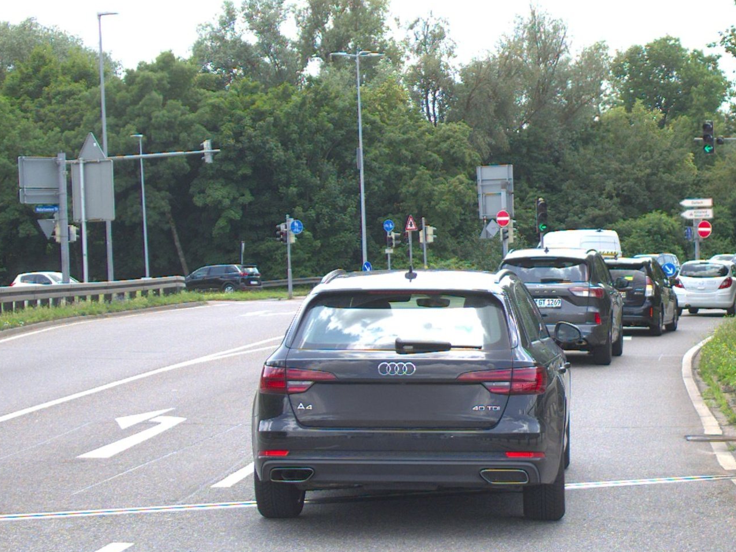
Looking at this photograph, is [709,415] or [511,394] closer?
[511,394]

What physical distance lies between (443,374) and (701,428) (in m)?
7.93

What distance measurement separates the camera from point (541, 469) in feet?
33.8

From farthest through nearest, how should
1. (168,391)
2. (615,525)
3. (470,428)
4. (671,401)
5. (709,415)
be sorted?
(168,391)
(671,401)
(709,415)
(615,525)
(470,428)

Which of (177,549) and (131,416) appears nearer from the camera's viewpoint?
(177,549)

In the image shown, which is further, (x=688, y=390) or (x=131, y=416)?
(x=688, y=390)

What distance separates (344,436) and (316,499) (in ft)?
3.39

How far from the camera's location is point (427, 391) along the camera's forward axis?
10.3 meters

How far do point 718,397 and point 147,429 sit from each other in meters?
7.06

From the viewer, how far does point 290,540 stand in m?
10.7

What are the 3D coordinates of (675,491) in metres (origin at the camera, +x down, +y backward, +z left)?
(1.42, -13.05, -2.04)

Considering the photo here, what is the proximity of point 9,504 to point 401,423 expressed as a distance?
124 inches

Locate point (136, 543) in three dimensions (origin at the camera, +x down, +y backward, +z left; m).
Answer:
(1.42, -10.60, 1.24)

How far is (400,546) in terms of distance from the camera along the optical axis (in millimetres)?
10507

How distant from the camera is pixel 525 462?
1022 cm

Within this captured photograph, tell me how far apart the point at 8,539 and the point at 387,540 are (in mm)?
2058

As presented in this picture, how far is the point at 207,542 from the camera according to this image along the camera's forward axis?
35.1ft

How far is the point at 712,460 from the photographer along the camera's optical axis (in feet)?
49.1

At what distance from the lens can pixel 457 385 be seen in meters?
10.3

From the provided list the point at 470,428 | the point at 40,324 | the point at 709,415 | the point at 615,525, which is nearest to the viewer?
the point at 470,428

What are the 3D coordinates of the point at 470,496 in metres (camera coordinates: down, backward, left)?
(1.13, -10.23, -0.53)

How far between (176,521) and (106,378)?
1292cm

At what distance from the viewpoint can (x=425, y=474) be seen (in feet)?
33.3
